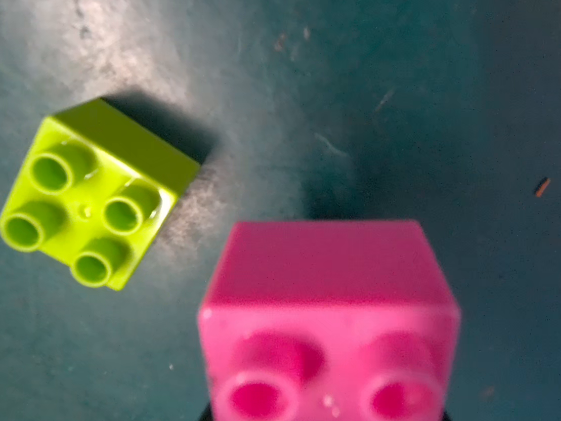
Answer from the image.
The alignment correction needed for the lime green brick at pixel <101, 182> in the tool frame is 53 mm to the left and 52 mm up.
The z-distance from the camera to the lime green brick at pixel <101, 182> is 78 mm.
